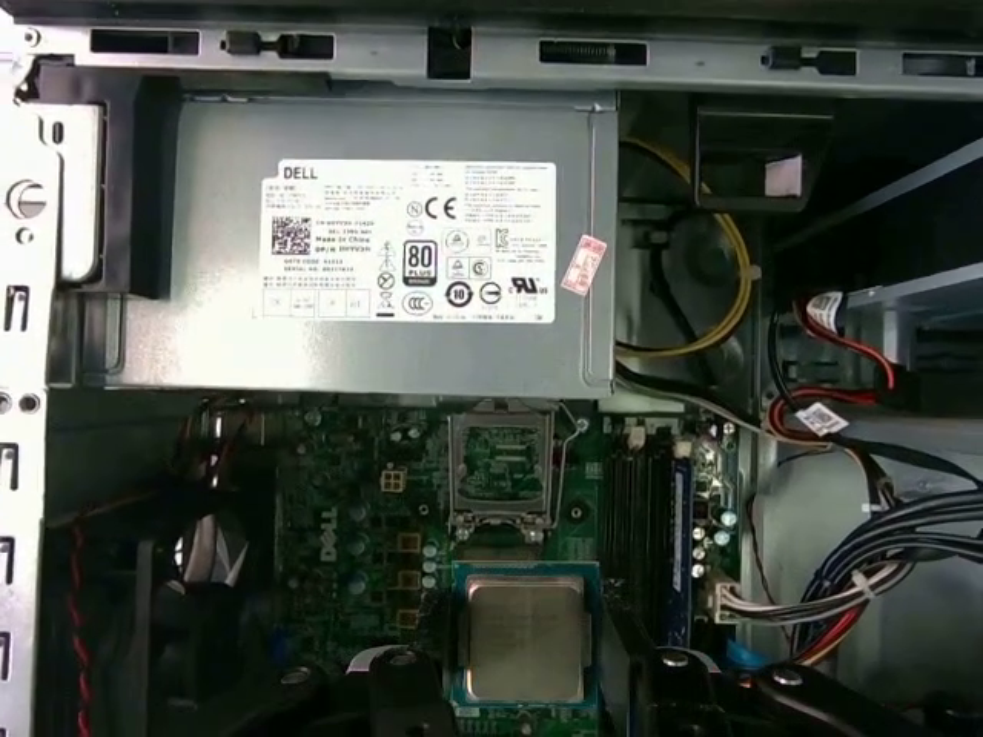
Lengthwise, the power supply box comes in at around 11.6 cm.
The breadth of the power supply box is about 7.9 cm.
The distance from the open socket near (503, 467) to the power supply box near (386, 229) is 16.7 cm.
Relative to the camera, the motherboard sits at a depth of 29.8 cm.
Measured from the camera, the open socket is 30.0 cm away.
